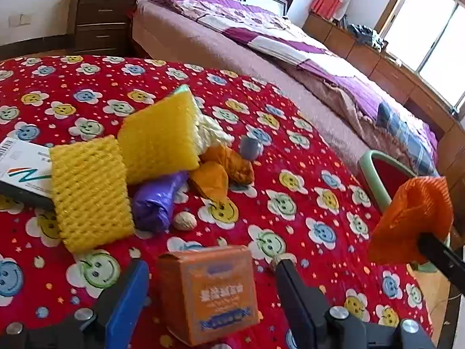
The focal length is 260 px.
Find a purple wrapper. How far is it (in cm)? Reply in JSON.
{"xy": [156, 201], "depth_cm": 17.7}
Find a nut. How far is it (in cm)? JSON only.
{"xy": [185, 221], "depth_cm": 20.0}
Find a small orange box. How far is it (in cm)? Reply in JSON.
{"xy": [208, 293], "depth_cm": 12.4}
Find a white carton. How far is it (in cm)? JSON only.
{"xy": [14, 172], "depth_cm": 15.9}
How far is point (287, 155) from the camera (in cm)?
33.0
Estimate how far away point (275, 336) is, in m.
0.169
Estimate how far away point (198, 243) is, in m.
0.202
